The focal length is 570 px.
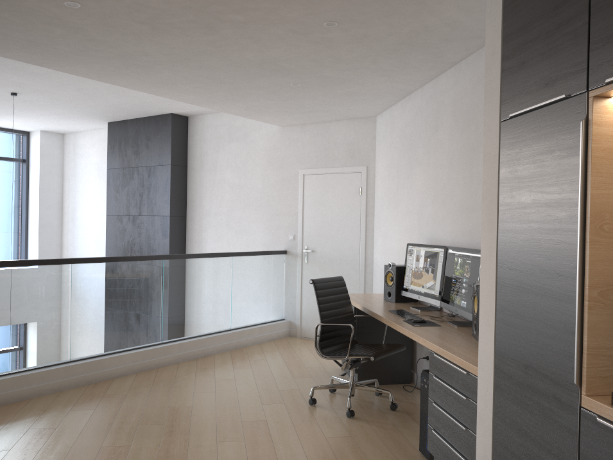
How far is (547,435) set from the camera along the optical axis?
7.10ft

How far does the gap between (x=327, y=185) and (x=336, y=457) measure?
3.99m

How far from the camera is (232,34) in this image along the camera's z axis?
3.85m

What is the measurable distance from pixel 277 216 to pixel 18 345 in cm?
365

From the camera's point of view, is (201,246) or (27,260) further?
(201,246)

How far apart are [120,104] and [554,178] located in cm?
664

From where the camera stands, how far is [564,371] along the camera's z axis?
207cm

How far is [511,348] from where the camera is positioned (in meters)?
2.44

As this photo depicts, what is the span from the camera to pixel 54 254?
402 inches

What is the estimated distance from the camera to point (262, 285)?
22.9 ft

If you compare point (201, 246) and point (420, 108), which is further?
point (201, 246)

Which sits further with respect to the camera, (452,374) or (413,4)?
(413,4)

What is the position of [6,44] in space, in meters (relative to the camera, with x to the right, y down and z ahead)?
(-2.19, -1.36, 4.15)

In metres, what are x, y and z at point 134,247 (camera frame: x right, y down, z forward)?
(-2.61, 0.26, 8.63)

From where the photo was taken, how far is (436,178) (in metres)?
4.82

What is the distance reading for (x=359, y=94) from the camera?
5.53m

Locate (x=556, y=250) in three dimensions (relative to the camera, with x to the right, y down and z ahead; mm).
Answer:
(934, 78, 2133)

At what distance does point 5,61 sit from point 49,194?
4805mm

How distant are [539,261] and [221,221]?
242 inches

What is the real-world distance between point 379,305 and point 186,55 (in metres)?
2.56

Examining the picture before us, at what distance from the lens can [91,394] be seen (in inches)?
183

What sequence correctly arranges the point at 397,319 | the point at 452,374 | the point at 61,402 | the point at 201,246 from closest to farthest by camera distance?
the point at 452,374
the point at 397,319
the point at 61,402
the point at 201,246

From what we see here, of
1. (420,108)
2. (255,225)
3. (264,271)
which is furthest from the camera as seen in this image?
(255,225)
